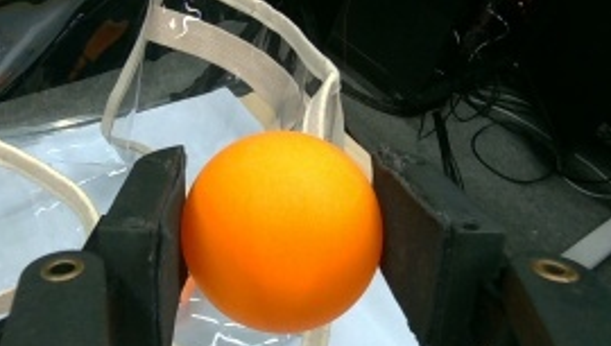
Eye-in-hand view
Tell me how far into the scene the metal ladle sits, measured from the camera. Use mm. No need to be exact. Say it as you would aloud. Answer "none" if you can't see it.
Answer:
none
Give the pixel coordinates of a ball. Answer "none" if you can't see it.
Answer:
(281,229)
